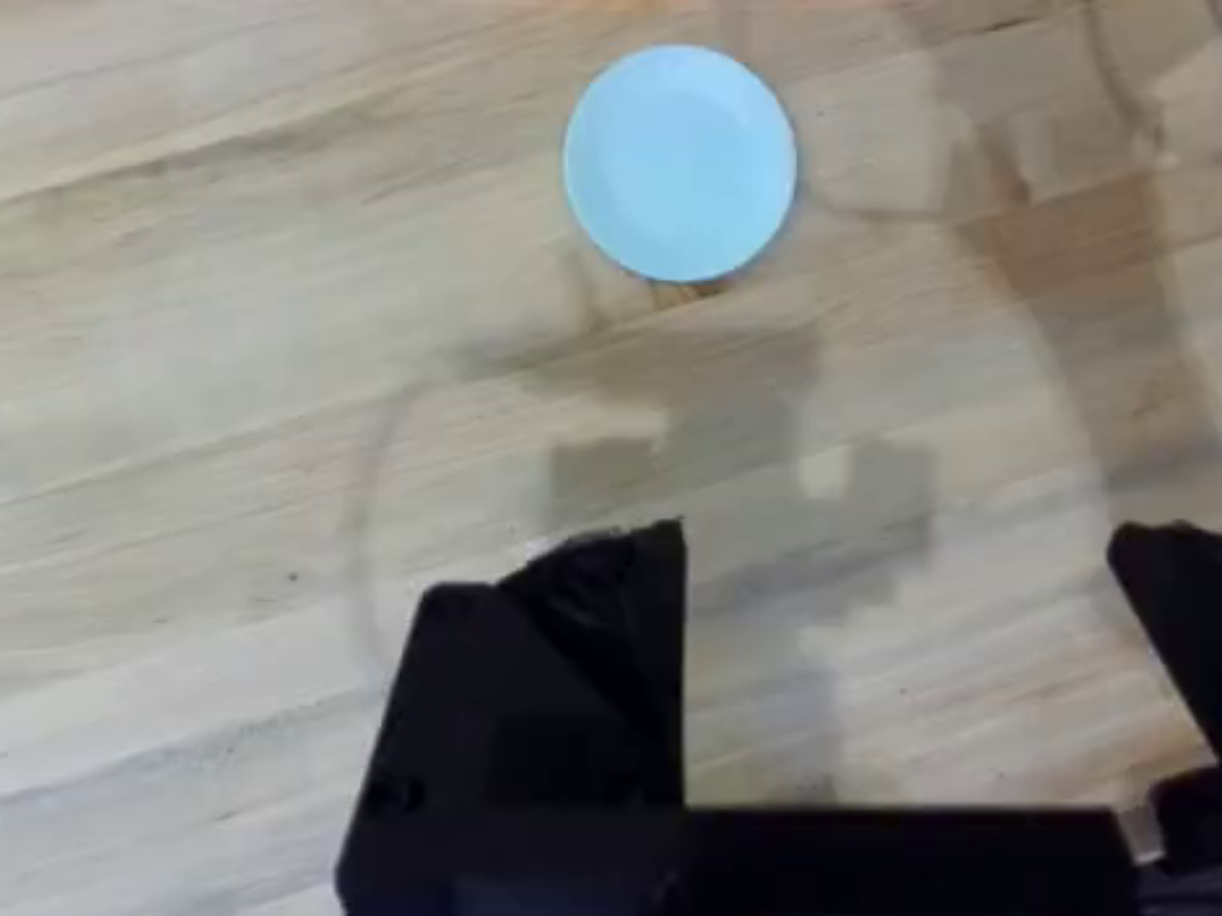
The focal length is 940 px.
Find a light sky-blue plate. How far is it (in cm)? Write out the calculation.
Location: (678, 131)
Endpoints: (564, 164), (795, 164)
Apparent size = 795 - 564 = 231 px
Physical size ≈ 11.4 cm
Depth = focal length × physical size / apparent size = 940 × 11.4 / 231 = 46.4 cm
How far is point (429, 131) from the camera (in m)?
0.464
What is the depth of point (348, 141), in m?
0.461
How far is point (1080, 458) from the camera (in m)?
0.498
